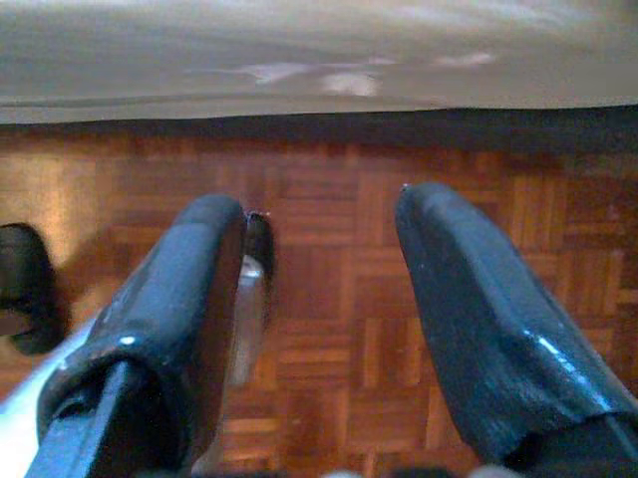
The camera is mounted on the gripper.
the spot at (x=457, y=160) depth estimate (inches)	26.0
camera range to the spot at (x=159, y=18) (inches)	10.2
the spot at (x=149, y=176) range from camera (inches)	25.0
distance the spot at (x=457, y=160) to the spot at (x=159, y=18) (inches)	20.7
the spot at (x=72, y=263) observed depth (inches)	25.5
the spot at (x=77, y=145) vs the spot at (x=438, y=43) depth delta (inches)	12.5
